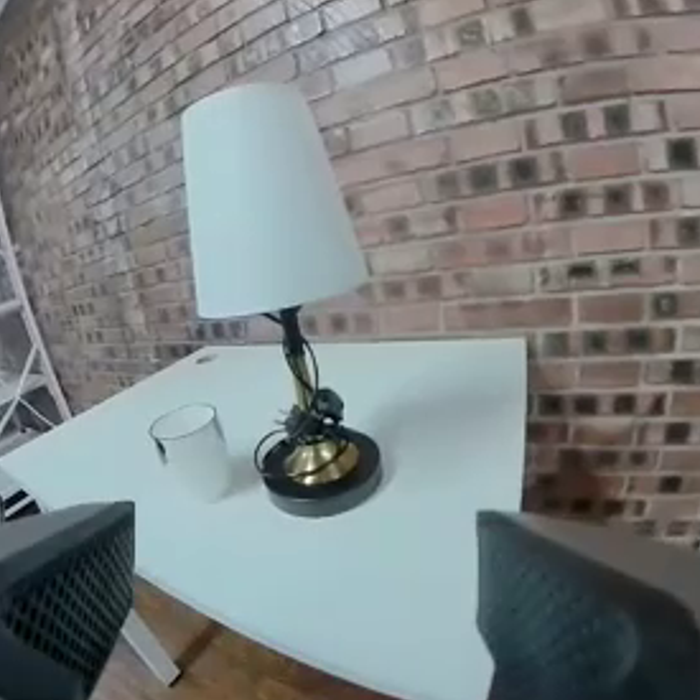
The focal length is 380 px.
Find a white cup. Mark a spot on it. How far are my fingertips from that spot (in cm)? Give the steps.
Where the fingertips would meet: at (276, 506), depth ≈ 10.7 cm
White cup: at (187, 436), depth ≈ 37.2 cm
Ahead = object depth − fingertip depth = 37.2 − 10.7 = 26.5 cm
Right of the fingertips ≈ -10.8 cm
Down from the fingertips ≈ 5.9 cm
Straight-line distance = √(ahead² + right² + down²) = √(26.5² + (-10.8)² + 5.9²) = 29.2 cm
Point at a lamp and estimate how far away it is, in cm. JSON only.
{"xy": [273, 235], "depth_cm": 27.5}
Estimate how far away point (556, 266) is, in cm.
57.1
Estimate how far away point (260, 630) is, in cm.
24.1
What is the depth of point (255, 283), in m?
0.280
